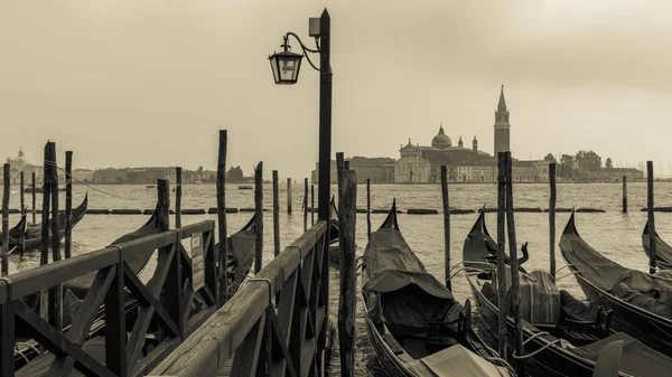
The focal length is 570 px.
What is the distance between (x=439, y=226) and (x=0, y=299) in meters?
23.4

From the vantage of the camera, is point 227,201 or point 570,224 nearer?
point 570,224

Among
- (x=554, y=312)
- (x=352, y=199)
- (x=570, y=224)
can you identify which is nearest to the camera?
(x=352, y=199)

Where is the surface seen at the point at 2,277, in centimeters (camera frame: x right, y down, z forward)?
(-110, 30, 189)

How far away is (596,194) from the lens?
66.7m

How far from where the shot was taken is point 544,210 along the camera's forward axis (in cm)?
3391

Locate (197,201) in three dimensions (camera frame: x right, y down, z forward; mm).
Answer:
(-13333, 1296, 54969)

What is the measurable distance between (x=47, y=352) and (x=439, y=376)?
2.31 m

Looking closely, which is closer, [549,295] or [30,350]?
[30,350]

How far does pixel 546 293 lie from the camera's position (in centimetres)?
579

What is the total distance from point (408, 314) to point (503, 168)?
1794 millimetres

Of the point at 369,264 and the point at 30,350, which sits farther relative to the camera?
the point at 369,264

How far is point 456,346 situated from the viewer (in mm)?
3857

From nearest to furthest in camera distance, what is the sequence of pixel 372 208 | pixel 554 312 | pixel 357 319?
pixel 554 312
pixel 357 319
pixel 372 208

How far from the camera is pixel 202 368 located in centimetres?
113

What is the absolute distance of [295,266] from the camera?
2385mm

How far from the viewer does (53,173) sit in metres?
6.42

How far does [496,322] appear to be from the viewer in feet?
21.8

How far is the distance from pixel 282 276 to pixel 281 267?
4 centimetres

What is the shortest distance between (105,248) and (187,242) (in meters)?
9.00

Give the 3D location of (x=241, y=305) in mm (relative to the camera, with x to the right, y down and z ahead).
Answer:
(-251, 312, 1515)

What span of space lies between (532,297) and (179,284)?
12.2 ft

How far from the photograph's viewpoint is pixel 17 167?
234 feet
